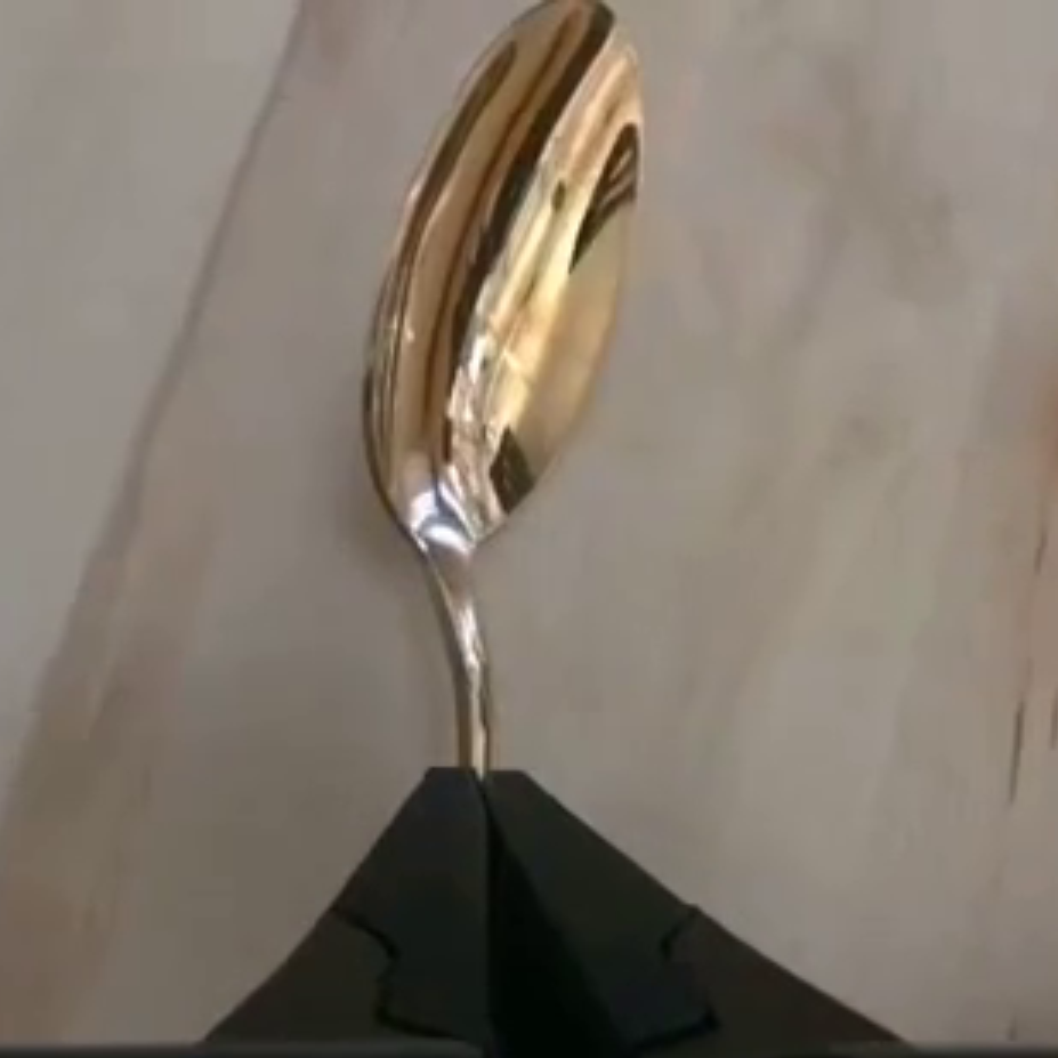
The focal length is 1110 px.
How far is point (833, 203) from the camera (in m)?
0.134
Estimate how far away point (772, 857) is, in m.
0.122
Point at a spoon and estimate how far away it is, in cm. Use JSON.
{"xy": [508, 261], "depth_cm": 11.1}
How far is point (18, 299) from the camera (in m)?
0.121
